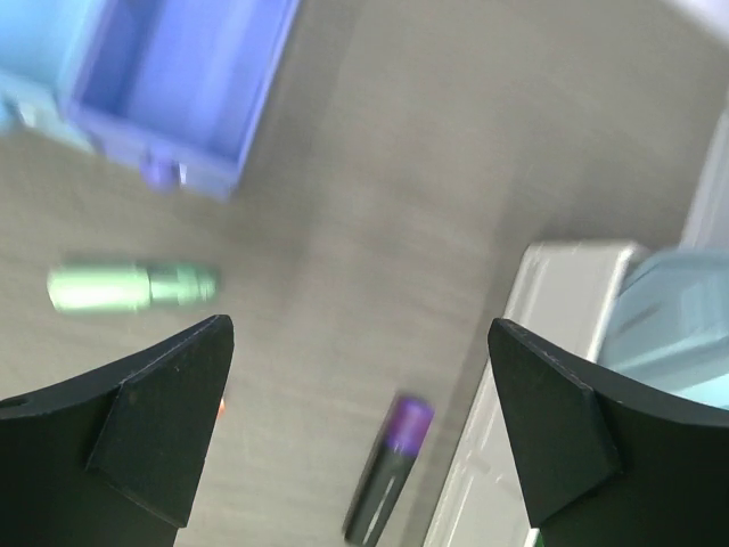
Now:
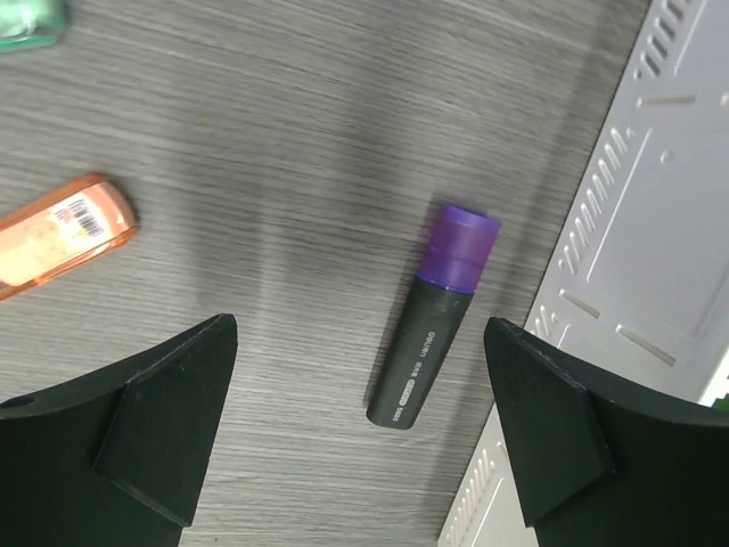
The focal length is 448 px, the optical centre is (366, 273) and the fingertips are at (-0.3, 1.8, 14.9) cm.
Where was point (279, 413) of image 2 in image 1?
[283, 538]
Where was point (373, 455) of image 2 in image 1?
out of view
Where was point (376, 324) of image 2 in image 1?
[355, 472]
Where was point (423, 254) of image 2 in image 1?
[388, 428]
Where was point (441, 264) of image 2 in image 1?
[399, 433]
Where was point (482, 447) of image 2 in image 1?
out of view
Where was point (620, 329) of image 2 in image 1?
[498, 480]
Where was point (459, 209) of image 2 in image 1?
[411, 399]
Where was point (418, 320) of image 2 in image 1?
[384, 469]
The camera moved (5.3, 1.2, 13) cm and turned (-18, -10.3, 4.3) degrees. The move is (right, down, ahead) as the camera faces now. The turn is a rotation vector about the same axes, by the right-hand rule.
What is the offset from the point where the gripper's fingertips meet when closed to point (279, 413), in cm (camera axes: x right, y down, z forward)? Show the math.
Same point in image 1: (283, 538)
Lens distortion: small
Without the rotation = (283, 538) rotated by (18, 10.3, -4.3) degrees = (382, 373)
Shift in x = 382 - 279 = 103 px
Pixels from centre = 382 - 366 = 16 px
Depth = (focal length * move right - pixels from centre * move ahead) / shift = (448 * 5.3 - 16 * 13) / 103 = (2374.4 - 208) / 103 = 2166.4 / 103 = 21.0 cm
Right of the camera = (x - centre x) * depth / focal length = (279 - 366) * 21.0 / 448 = -4.1 cm
Down from the camera = (y - centre y) * depth / focal length = (413 - 273) * 21.0 / 448 = 6.6 cm
Offset = (right, down, depth) - fingertips = (-4.1, 6.6, 21.0) - (-0.3, 1.8, 14.9) = (-3.8, 4.8, 6.1) cm
If I closed now, would that point be between the fingertips? no
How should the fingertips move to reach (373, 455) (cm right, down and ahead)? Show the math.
Same point in image 1: out of view, so can't triangulate
Depth ~ 22.4 cm
Right of the camera = (x - centre x) * depth / focal length = (373 - 366) * 22.4 / 448 = 0.3 cm
Down from the camera = (y - centre y) * depth / focal length = (455 - 273) * 22.4 / 448 = 9.1 cm
Offset = (right, down, depth) - fingertips = (0.3, 9.1, 22.4) - (-0.3, 1.8, 14.9) = (0.6, 7.3, 7.5) cm
If I closed now, would that point be between the fingertips? no
